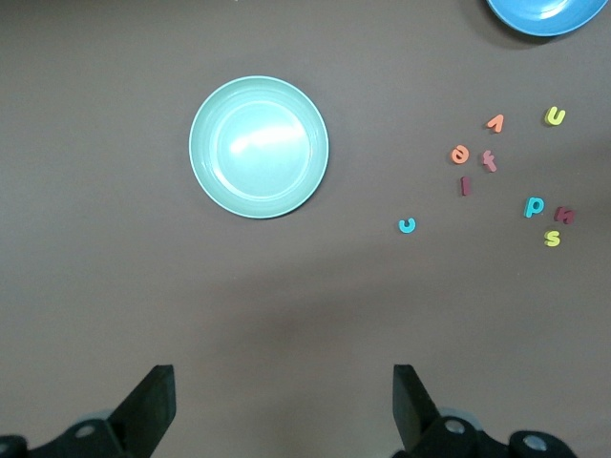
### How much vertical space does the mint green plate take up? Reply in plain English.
The mint green plate rises 20 mm from the table.

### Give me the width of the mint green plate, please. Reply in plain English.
The physical width of the mint green plate comes out to 197 mm.

